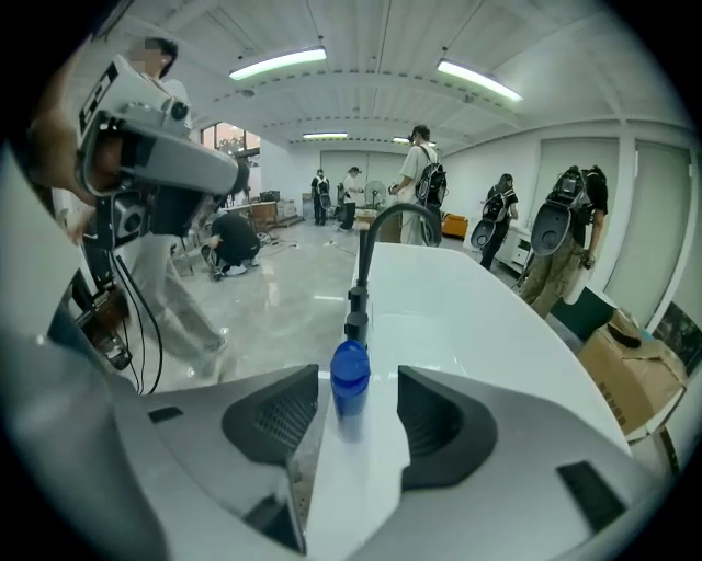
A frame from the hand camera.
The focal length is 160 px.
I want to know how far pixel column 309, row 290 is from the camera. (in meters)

1.76 m.

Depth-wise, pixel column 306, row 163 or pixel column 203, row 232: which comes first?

Pixel column 203, row 232.

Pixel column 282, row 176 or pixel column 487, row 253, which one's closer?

Pixel column 487, row 253.

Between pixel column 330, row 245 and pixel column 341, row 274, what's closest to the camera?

Pixel column 341, row 274.

